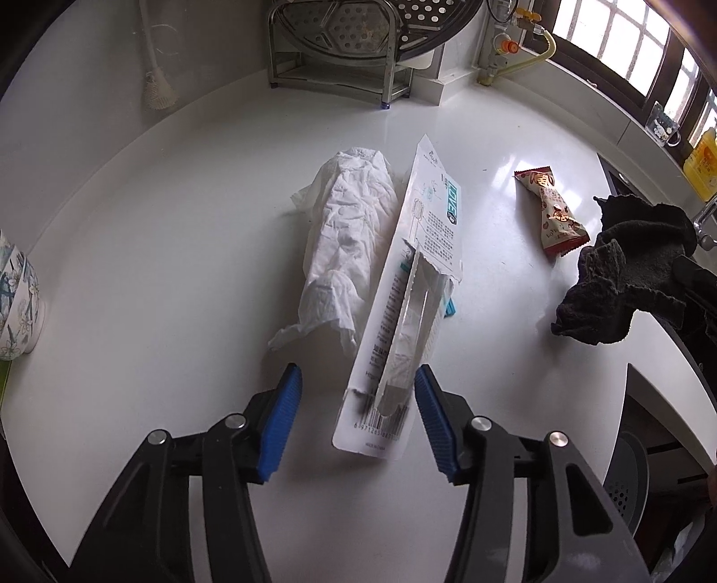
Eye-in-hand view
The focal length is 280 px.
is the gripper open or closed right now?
open

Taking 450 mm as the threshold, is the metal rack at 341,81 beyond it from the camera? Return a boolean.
False

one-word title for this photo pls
Countertop

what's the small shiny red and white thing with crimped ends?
a snack wrapper

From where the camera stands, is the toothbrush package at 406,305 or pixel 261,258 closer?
The toothbrush package at 406,305.

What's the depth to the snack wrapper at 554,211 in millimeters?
Approximately 192 mm.

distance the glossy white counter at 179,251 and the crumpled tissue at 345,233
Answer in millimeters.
Approximately 144 mm.

